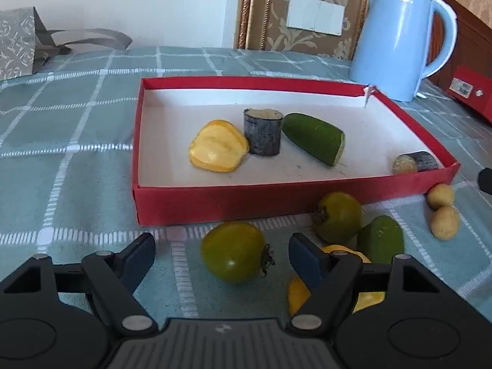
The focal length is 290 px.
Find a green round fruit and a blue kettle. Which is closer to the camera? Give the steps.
Green round fruit: pixel (234, 252), depth ≈ 14.4 cm
Blue kettle: pixel (400, 39), depth ≈ 43.6 cm
Comparison: 14.4 < 43.6
Answer: green round fruit
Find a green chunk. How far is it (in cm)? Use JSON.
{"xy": [380, 240], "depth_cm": 15.4}
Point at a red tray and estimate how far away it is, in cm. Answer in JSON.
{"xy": [265, 201], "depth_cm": 18.8}
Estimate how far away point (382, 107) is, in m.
0.357
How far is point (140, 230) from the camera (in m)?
0.182
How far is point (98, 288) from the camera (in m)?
0.073
